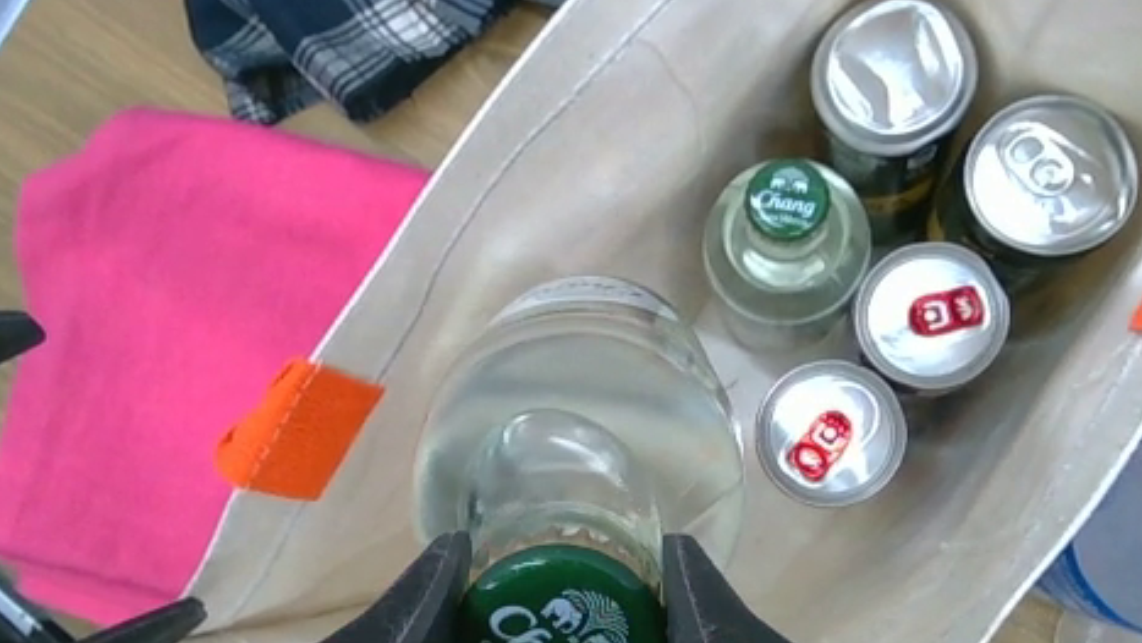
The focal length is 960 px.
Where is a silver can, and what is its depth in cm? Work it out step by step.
Location: (830, 421)
Endpoints: (756, 432), (906, 432)
Size in pixels = 906 - 756 = 150 px
Real size: about 5.1 cm
Depth = focal length * real size / size in pixels = 960 * 5.1 / 150 = 32.6 cm
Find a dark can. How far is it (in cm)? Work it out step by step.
Location: (896, 69)
Endpoints: (813, 91), (951, 140)
Size in pixels = sqrt((951 - 813)^2 + (140 - 91)^2) = 146 px
Real size: about 5.0 cm
Depth = focal length * real size / size in pixels = 960 * 5.0 / 146 = 32.9 cm
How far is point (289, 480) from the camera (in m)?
0.263
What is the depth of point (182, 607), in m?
0.234
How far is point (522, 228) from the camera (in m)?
0.283
